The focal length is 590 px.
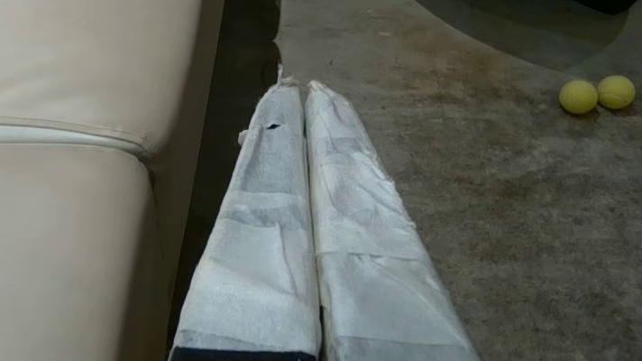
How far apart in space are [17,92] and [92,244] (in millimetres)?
185

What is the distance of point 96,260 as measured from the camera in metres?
0.383

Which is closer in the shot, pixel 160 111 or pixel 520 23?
pixel 160 111

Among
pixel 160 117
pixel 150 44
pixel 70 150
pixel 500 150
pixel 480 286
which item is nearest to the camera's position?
pixel 70 150

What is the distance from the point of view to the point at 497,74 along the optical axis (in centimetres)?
129.4

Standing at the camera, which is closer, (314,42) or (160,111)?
(160,111)

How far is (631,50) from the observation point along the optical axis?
1395 mm

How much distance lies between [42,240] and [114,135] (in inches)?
4.43

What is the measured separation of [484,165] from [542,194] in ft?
0.347

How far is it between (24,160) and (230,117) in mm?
701

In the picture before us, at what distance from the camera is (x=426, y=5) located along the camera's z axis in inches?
57.19

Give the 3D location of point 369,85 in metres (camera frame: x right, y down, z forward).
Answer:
(0.095, -0.198, 1.225)

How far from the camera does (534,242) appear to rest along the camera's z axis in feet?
3.299

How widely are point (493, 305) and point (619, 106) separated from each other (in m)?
0.563

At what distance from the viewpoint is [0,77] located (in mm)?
489

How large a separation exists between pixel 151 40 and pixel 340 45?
798 mm

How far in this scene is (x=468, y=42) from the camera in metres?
1.362

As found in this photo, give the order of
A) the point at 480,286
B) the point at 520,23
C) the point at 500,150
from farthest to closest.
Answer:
the point at 520,23 → the point at 500,150 → the point at 480,286

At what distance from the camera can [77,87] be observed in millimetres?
495

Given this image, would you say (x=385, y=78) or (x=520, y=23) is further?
(x=520, y=23)

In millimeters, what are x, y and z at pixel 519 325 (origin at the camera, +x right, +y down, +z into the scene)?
(280, 206, 904)

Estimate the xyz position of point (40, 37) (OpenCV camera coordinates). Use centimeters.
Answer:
(-27.4, -13.8, 53.2)

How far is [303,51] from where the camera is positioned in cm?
127.9
